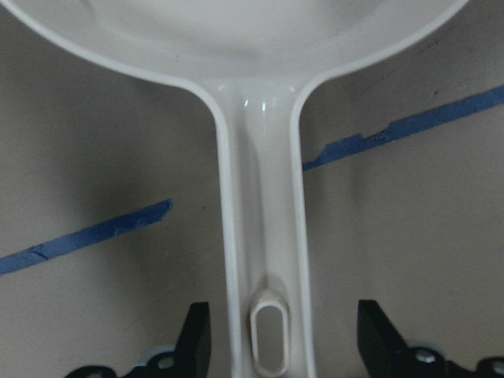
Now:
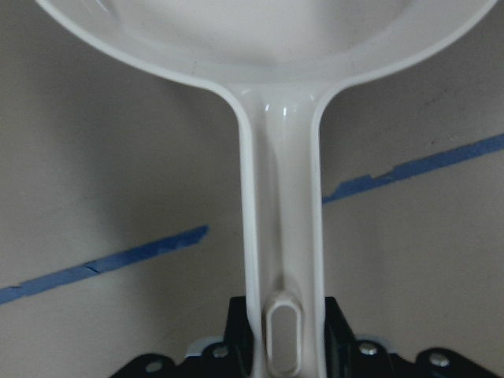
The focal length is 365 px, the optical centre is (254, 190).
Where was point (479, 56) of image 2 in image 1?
out of view
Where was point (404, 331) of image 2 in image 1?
[403, 313]
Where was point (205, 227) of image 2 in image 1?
[169, 203]
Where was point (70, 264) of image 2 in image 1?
[12, 249]
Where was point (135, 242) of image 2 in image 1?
[86, 222]
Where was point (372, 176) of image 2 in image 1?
[364, 136]
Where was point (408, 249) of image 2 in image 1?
[407, 221]
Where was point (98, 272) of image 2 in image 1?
[46, 257]
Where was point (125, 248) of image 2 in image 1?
[75, 229]
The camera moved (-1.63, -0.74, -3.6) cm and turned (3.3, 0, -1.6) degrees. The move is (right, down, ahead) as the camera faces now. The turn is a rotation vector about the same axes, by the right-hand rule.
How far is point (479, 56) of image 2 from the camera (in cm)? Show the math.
Same point in image 1: out of view, so can't triangulate
Estimated depth ≈ 22.3 cm
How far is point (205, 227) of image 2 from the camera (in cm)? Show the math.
Same point in image 1: (169, 203)
Lens distortion: small
Without the rotation = (169, 203) rotated by (-3.3, 0, 1.6) degrees = (168, 222)
Parallax in x = 168 − 205 = -37 px
Pixels from centre = 168 − 254 = -86 px
Depth = (focal length × move right − pixels from centre × move ahead) ÷ parallax = (365 × (-1.63) − (-86) × (-3.6)) ÷ (-37) = (-594.95 − 309.6) ÷ (-37) = -904.55 ÷ (-37) = 24.4 cm
